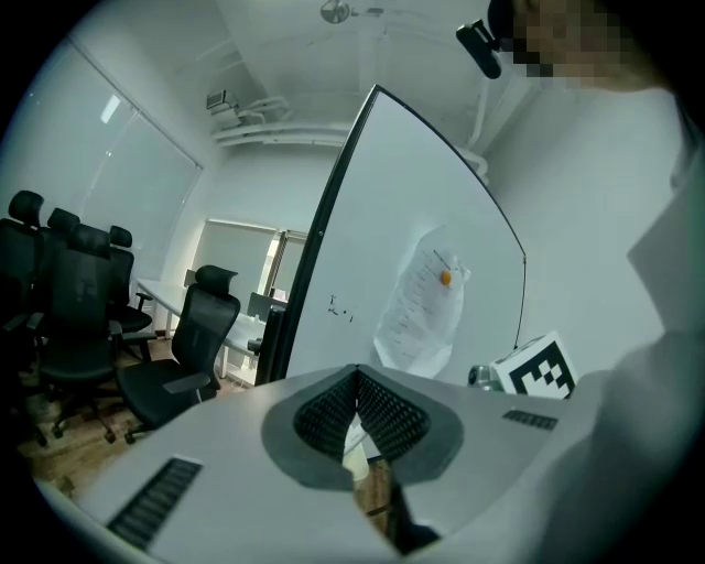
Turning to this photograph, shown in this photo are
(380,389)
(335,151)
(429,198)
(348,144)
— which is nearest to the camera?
(380,389)

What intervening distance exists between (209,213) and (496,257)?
294.8 centimetres

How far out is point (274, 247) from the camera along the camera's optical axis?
5.772 feet

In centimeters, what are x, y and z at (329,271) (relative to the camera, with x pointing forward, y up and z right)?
(23.1, 1.6, -3.2)

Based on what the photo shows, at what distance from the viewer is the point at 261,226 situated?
5.753 ft

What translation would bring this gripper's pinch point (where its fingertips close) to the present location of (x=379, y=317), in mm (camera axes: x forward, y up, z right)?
(156, -4, 36)

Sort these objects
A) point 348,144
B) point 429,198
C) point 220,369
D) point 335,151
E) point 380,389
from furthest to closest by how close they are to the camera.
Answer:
point 335,151, point 220,369, point 429,198, point 348,144, point 380,389

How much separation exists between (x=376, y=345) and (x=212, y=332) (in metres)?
1.017

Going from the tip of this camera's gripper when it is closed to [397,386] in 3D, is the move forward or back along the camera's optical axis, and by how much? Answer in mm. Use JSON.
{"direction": "back", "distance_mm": 32}

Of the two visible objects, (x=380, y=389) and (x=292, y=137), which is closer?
(x=380, y=389)

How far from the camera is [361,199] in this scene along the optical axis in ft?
0.822

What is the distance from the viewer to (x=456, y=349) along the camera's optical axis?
37.1 cm

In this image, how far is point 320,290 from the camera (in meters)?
0.225

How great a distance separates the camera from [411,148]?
304 millimetres

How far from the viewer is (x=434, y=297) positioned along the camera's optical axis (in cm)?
32.6

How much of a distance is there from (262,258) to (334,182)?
1826 mm

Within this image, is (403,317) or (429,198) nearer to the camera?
(403,317)

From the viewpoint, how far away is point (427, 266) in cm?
31.4

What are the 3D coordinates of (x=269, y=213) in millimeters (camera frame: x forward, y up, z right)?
(1749, 819, -981)

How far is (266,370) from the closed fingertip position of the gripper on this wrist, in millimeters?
150

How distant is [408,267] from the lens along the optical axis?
0.939 ft

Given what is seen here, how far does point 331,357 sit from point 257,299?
1566mm

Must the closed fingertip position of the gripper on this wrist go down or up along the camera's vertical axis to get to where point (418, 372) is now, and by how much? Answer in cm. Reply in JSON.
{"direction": "down", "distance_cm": 13.1}

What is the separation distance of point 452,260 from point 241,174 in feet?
8.690

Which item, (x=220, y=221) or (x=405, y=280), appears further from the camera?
(x=220, y=221)

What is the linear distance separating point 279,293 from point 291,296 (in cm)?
171.1

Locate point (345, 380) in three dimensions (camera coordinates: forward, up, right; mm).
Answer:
(92, -60, -5)
